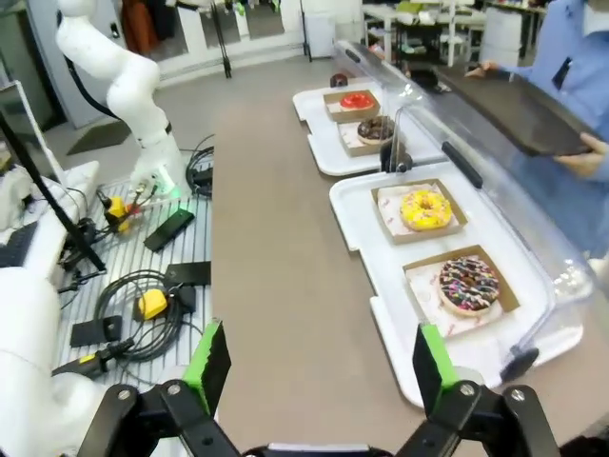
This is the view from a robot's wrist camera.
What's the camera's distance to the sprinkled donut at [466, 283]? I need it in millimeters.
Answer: About 469 mm
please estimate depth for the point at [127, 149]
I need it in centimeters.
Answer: About 275.4 cm
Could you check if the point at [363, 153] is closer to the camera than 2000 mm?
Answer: Yes
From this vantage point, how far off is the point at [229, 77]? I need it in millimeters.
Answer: About 3707 mm
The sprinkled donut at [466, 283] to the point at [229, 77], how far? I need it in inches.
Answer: About 155.3 in
